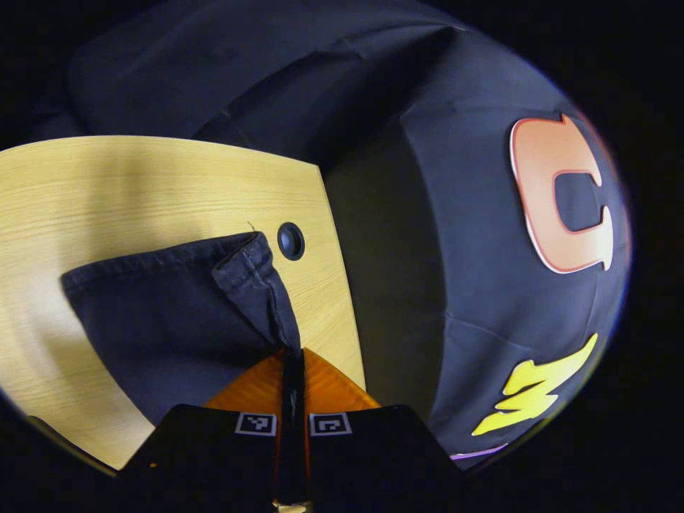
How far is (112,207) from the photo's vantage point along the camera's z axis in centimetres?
9.8

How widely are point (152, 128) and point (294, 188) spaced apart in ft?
1.33

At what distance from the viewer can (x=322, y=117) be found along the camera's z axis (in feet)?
1.17

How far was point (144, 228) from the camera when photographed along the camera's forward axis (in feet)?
0.41

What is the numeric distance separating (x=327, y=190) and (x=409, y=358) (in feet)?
1.24

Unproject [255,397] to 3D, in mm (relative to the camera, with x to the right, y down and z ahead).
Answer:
(-33, 69, 74)

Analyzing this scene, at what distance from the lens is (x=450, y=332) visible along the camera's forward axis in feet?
1.03

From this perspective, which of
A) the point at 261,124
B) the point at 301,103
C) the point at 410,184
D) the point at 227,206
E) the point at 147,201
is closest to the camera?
the point at 147,201

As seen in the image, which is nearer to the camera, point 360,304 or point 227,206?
point 227,206

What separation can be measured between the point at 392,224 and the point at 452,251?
0.329ft

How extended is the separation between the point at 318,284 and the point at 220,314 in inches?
7.45

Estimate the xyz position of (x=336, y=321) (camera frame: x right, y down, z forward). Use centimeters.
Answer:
(-0.6, 12.3, 36.7)

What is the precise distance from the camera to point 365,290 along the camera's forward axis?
39.6cm

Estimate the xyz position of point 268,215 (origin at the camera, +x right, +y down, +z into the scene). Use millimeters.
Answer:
(-87, -57, 259)

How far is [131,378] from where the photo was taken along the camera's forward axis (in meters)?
0.08

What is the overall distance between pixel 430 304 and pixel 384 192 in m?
0.20

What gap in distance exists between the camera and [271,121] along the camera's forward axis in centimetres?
39.5

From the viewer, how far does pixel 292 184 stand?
0.32m

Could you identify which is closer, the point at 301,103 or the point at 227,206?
the point at 227,206

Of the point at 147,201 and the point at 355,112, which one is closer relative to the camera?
the point at 147,201

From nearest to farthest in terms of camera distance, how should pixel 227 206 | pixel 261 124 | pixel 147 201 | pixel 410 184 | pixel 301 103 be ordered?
pixel 147 201, pixel 227 206, pixel 410 184, pixel 301 103, pixel 261 124

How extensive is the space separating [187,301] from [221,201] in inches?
4.67

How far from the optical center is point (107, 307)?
85mm
